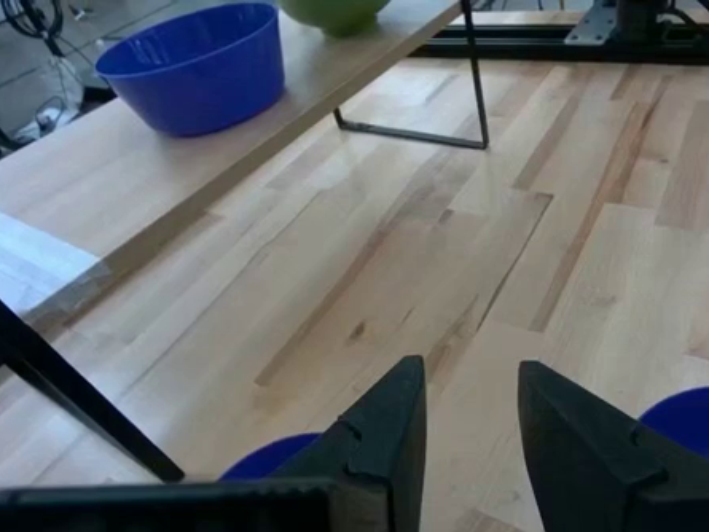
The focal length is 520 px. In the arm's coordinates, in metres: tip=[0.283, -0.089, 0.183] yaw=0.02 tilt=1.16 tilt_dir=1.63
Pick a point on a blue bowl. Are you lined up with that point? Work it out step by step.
Blue bowl: pixel (193, 70)
Where the gripper would land if lowered straight down: below the picture
Gap right in the picture ≈ -0.145 m
Gap up in the picture ≈ 0.226 m
Picture right, in the arm's axes = (cos(yaw), sin(yaw)) = (cos(0.02), sin(0.02)) = (1.000, 0.020)
Picture up, in the arm's axes = (-sin(yaw), cos(yaw)) = (-0.020, 1.000)
Move = gap right × picture right + gap up × picture up = -0.145 × (1.000, 0.020) + 0.226 × (-0.020, 1.000) = (-0.150, 0.223) m
Target = tip + move = (0.283, -0.089) + (-0.150, 0.223) = (0.133, 0.134) m
Length of the move = √((-0.150)² + 0.223²) = 0.269 m
Lined up (within 0.02 m)? 0.269 ≥ 0.02, so no
